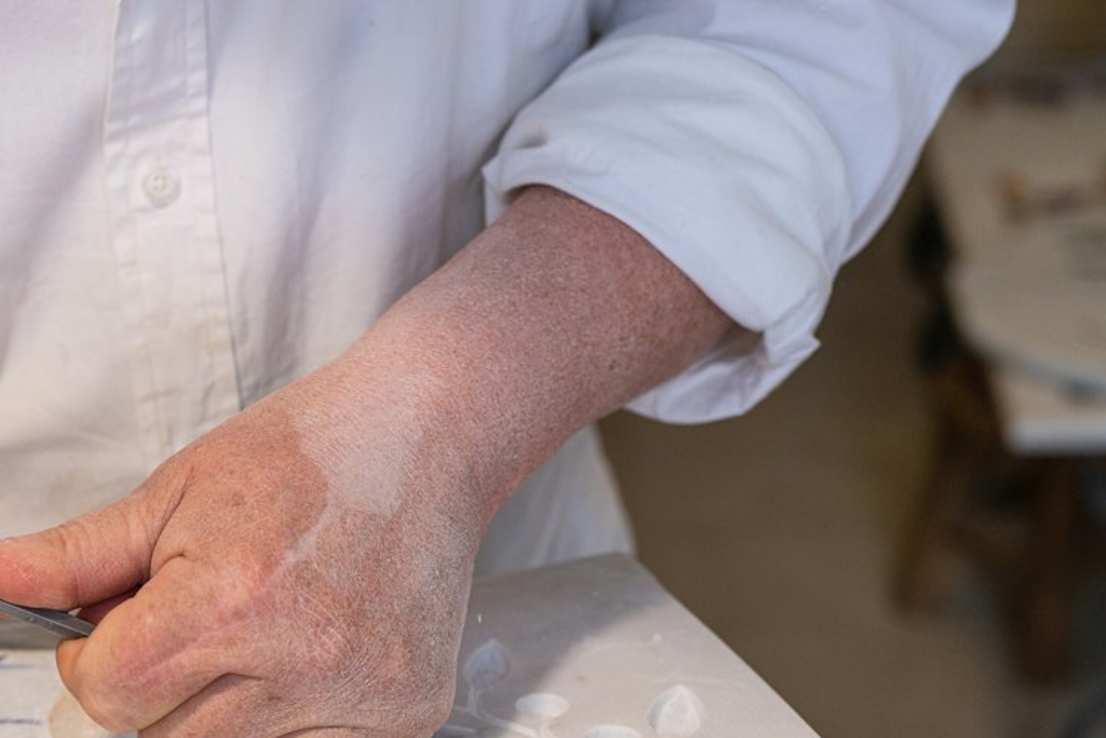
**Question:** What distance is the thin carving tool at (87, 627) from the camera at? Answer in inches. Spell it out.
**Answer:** thirty-six inches

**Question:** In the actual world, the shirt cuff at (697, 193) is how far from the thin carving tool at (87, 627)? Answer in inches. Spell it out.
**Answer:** ten inches

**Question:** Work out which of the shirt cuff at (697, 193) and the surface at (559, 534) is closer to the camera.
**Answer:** the shirt cuff at (697, 193)

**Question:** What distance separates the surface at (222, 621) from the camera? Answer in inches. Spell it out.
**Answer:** thirty-four inches

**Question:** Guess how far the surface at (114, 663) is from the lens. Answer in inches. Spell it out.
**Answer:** thirty-four inches

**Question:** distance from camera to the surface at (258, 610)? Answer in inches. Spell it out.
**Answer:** thirty-four inches

